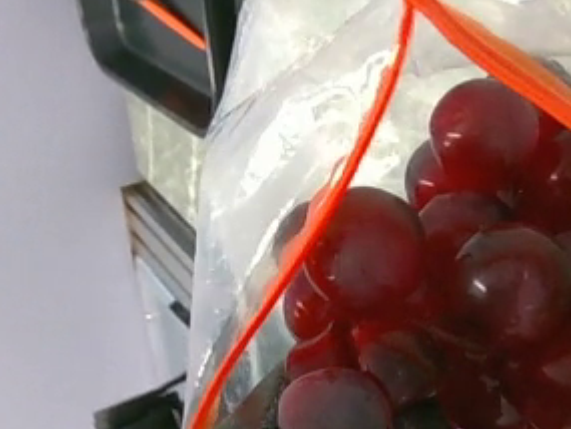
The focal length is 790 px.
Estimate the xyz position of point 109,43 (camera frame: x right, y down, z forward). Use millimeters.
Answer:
(-135, -132, 644)

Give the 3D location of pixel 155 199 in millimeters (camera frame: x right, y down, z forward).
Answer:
(-114, -12, 722)

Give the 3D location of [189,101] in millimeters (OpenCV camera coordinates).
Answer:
(-61, -73, 531)

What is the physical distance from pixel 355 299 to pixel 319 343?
10mm

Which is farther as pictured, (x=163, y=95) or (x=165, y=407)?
(x=163, y=95)

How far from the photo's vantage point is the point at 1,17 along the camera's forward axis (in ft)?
2.14

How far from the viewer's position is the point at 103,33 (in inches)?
25.33

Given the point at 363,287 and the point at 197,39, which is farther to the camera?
the point at 197,39

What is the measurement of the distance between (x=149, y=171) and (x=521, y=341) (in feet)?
1.97

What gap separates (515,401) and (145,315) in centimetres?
74.7

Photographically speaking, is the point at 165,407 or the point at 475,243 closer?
the point at 475,243

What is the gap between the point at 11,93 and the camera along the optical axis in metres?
0.68

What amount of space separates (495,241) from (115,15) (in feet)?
1.85

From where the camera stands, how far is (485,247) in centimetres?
12.1

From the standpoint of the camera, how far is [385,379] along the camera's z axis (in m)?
0.12

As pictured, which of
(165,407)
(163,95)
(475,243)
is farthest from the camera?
(163,95)

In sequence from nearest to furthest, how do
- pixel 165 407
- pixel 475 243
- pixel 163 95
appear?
pixel 475 243, pixel 165 407, pixel 163 95

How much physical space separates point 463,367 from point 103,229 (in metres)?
0.68

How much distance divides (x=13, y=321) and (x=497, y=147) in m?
0.70

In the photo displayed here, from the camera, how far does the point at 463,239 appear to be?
0.13m

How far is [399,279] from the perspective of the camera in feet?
0.41

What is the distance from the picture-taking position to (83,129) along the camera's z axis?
0.72 metres

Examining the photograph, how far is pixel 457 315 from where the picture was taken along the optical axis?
0.12 metres
